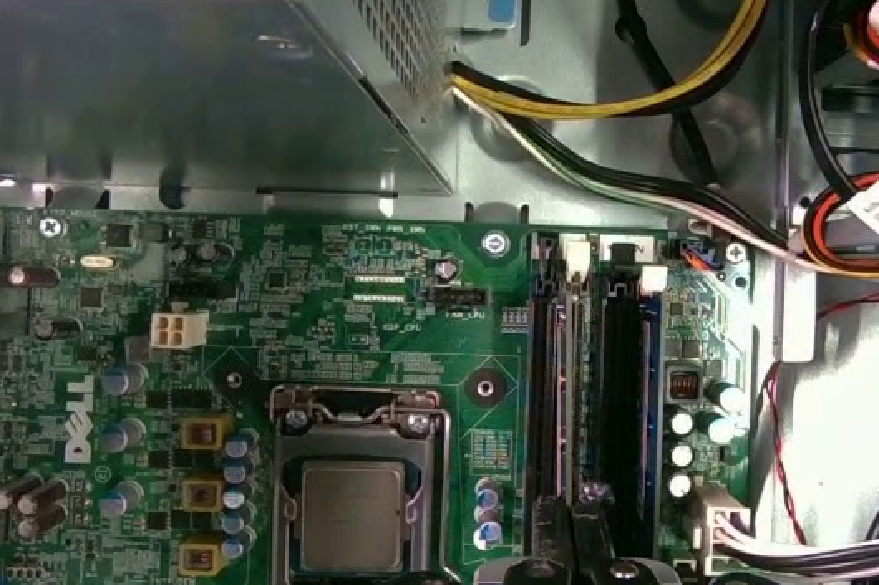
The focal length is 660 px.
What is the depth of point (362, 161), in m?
0.15
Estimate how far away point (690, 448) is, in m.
0.19
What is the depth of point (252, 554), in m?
0.19
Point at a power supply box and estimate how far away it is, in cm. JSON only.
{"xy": [199, 47], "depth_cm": 7.1}
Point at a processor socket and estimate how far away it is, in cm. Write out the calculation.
Position in the image: (359, 501)
Edge pixels: (348, 576), (352, 462)
Size in the image = √((352 - 348)² + (576 - 462)²) = 114 px
True size ≈ 3.3 cm
Distance = focal length × true size / size in the image = 660 × 3.3 / 114 = 19.1 cm
